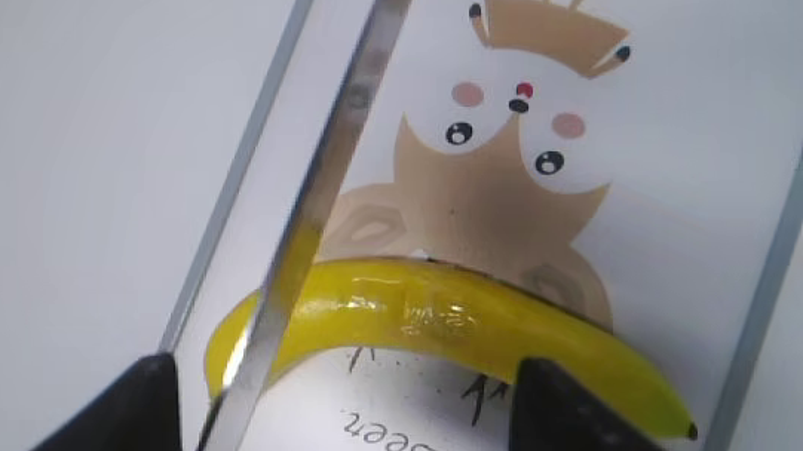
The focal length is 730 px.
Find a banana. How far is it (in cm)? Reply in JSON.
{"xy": [446, 324], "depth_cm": 27.3}
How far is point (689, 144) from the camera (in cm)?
29.6
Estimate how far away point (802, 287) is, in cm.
28.5
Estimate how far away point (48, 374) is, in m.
0.347
